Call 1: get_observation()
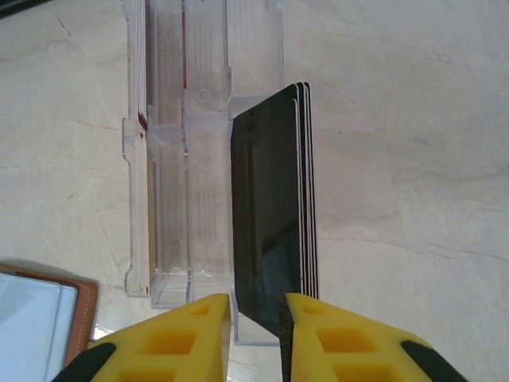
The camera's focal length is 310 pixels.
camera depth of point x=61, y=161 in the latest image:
227 millimetres
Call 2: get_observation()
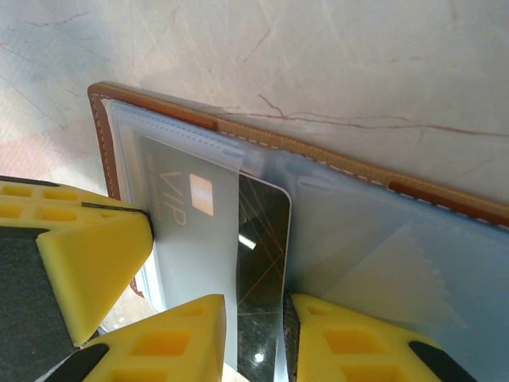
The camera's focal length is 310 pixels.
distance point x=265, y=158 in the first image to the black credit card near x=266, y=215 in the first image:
21 millimetres
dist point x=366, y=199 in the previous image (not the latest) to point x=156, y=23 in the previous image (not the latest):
196 millimetres
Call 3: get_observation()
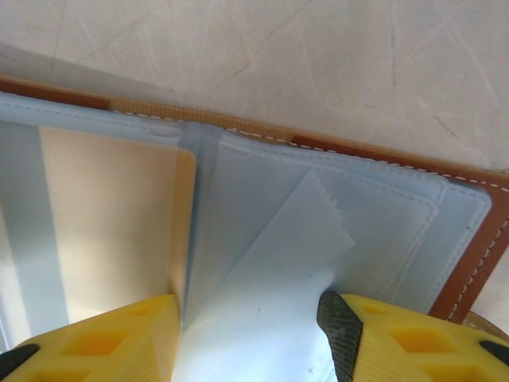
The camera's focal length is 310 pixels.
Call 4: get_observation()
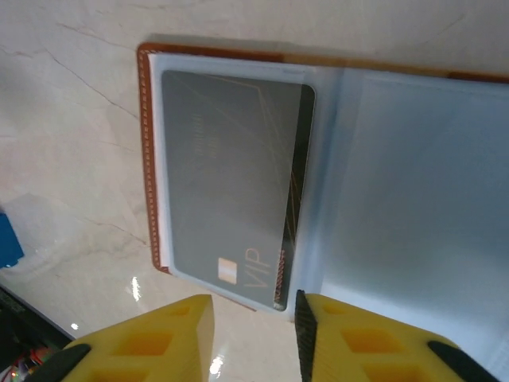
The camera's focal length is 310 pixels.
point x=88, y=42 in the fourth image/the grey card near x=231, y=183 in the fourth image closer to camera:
the grey card near x=231, y=183 in the fourth image
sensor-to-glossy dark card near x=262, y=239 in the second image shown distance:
84 millimetres
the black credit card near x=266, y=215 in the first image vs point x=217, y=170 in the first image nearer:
the black credit card near x=266, y=215 in the first image
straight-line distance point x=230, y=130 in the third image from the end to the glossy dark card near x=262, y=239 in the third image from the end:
30 millimetres
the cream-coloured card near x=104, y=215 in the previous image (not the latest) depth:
79 millimetres
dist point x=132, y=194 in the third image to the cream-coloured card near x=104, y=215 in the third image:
11 millimetres
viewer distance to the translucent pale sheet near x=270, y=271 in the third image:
81 millimetres
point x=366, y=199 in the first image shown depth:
216 millimetres
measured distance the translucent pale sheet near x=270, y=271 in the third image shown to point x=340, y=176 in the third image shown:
31 millimetres
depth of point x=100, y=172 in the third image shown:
74 millimetres
